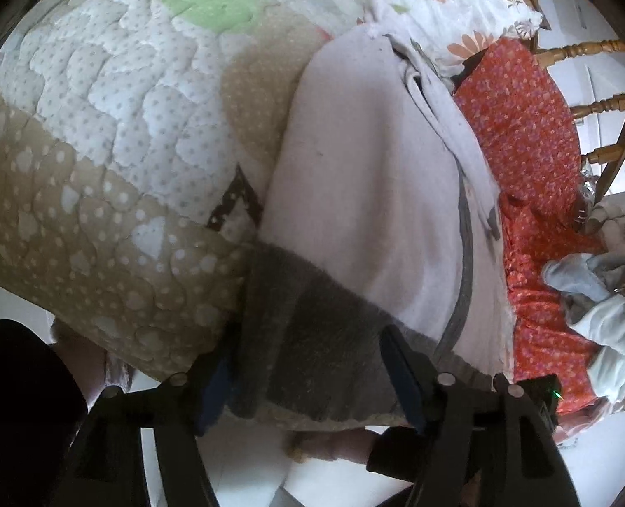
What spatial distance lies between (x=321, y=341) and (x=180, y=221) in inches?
2.70

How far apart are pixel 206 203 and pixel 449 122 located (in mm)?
272

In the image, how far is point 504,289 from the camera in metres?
0.504

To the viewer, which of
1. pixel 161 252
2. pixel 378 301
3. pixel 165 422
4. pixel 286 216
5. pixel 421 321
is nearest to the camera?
pixel 165 422

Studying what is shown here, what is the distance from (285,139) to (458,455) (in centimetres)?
11.4

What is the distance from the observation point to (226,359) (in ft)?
0.252

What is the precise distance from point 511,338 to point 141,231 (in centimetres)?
79.7

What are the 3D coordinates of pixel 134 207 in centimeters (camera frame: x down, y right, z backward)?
(-1.4, -5.4, -6.2)

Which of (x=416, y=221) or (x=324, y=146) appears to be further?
(x=416, y=221)

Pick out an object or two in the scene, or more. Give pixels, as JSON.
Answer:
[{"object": "grey hem band", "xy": [317, 356]}, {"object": "loose sleeve", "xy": [461, 143]}, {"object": "bed quilt", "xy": [90, 192]}, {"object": "red floral cloth", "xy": [531, 159]}]

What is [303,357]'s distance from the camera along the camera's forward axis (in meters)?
0.092

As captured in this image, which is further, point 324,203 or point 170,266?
point 324,203

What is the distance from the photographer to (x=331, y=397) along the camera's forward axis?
9.8cm

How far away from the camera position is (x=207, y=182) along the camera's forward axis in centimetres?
7.3

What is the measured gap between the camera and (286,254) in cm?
8.7

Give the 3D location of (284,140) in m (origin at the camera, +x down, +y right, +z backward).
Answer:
(-0.044, -0.011, -0.090)

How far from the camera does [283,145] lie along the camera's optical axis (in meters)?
0.090

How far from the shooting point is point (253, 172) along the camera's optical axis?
0.083 metres
